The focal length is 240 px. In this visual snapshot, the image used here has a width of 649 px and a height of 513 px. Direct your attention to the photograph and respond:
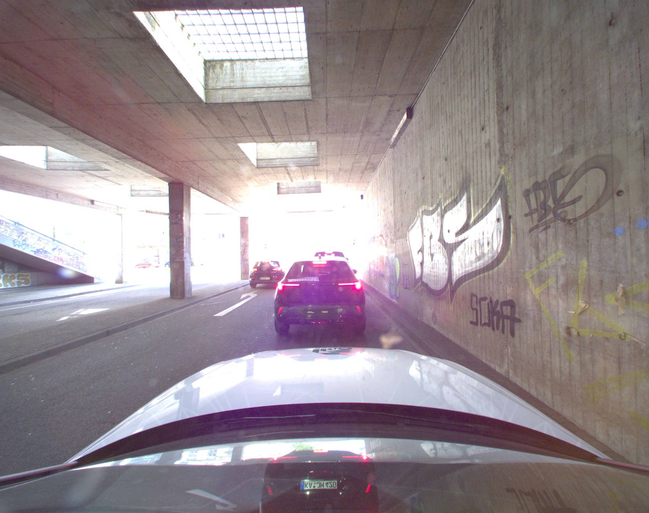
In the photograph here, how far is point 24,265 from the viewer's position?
1347cm

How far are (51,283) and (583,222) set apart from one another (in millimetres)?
22907

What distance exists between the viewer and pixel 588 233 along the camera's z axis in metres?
1.92

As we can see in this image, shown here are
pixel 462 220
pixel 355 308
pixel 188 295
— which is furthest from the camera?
pixel 188 295

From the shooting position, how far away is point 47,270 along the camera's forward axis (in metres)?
14.2

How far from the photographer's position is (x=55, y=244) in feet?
43.9

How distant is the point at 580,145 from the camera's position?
77.3 inches

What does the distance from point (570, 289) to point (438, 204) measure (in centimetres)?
270

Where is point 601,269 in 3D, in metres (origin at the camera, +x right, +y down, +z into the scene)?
(2.05, 0.11, 1.83)

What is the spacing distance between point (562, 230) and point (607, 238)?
1.21ft

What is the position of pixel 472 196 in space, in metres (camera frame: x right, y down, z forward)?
(2.02, -0.82, 3.42)

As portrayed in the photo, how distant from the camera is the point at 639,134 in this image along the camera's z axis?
1598mm

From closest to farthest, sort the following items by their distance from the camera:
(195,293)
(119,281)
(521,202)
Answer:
(521,202)
(195,293)
(119,281)

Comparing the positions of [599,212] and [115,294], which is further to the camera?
[115,294]

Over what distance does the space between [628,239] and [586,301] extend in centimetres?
54

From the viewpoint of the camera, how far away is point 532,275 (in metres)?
2.44

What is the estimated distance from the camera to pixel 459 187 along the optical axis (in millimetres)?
3710

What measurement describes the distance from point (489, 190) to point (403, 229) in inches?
139

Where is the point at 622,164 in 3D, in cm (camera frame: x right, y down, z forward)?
(204, -62, 169)

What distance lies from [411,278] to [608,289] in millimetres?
4252

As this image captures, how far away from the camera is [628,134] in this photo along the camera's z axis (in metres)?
1.65

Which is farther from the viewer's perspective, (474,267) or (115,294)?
(115,294)

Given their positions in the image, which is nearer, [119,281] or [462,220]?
[462,220]
